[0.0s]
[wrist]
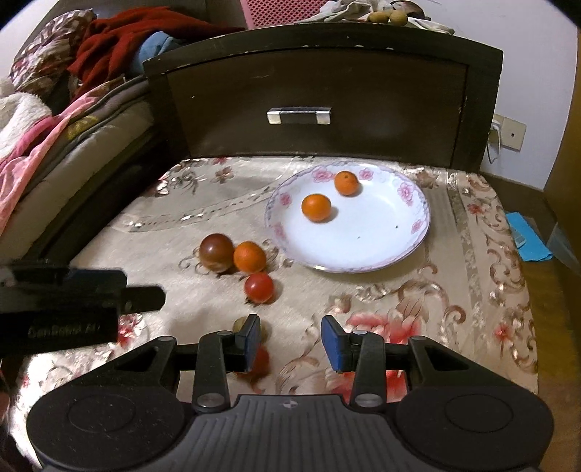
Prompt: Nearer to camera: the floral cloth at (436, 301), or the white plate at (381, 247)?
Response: The floral cloth

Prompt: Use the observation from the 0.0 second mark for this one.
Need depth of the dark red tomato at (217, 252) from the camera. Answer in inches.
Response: About 10.6 inches

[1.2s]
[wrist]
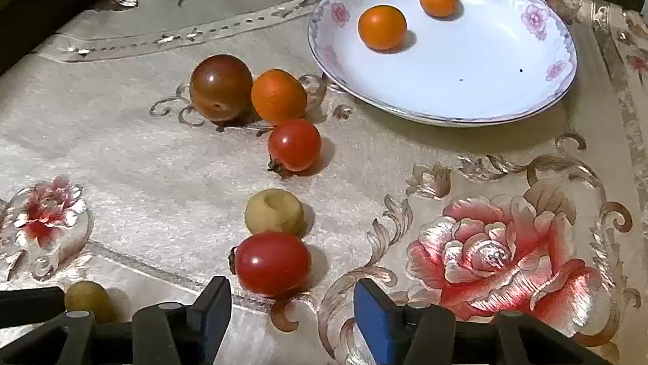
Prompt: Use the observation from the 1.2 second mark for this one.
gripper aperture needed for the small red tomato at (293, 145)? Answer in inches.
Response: About 1.2 inches

